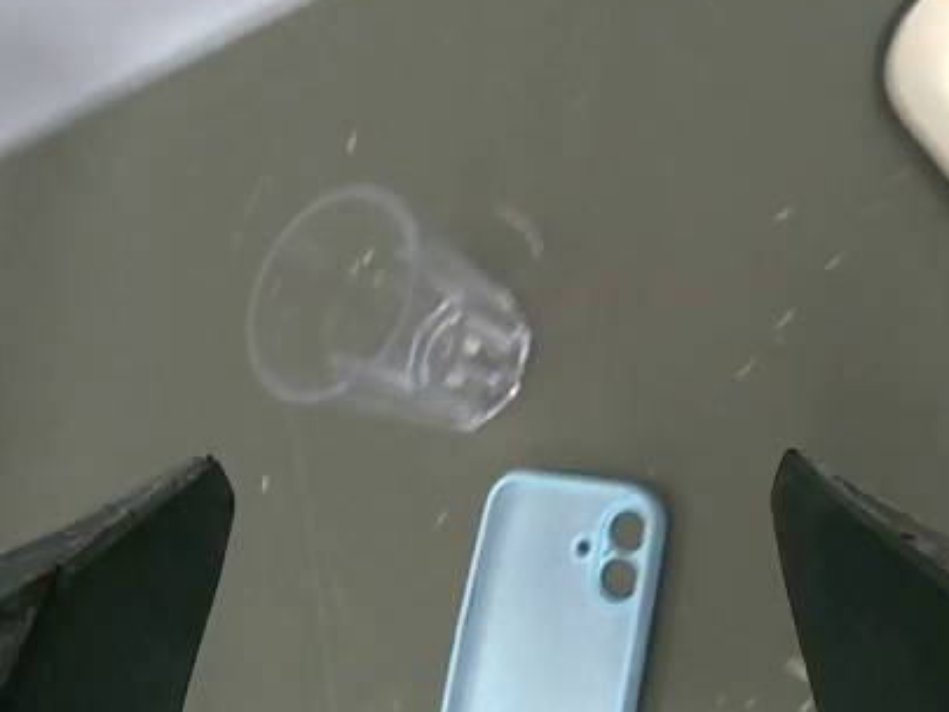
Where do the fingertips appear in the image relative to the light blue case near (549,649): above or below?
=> above
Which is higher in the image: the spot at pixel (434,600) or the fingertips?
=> the fingertips
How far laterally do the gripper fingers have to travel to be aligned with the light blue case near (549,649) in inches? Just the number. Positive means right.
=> 0.5
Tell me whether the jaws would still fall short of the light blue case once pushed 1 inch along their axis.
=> yes
